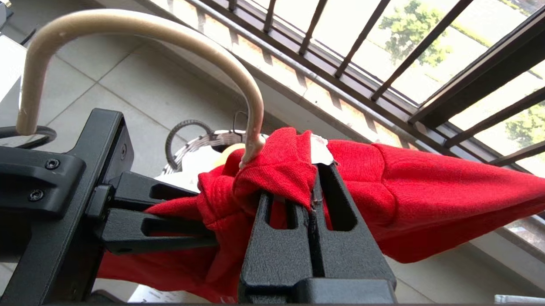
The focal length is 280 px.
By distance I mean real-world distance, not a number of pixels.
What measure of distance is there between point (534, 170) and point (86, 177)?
1.087 metres

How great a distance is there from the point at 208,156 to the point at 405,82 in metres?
0.621

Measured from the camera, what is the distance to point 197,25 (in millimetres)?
904

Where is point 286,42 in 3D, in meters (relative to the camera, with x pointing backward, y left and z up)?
(-0.865, -0.043, 0.339)

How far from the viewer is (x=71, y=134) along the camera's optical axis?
98.9cm

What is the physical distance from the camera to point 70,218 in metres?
0.131

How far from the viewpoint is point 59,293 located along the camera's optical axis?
0.124 m

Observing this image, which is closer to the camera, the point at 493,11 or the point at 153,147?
the point at 493,11

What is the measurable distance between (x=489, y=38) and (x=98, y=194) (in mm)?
832

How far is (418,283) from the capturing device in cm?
100.6

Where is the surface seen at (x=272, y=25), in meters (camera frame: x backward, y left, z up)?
(-0.871, -0.002, 0.394)

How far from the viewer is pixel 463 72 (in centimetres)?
72.4

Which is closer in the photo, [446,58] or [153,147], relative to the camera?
[446,58]

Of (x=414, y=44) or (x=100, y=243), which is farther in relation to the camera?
(x=414, y=44)

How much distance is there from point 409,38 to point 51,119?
3.858 ft

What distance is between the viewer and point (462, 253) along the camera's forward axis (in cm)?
107.9

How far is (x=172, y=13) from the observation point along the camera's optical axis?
90.5 cm
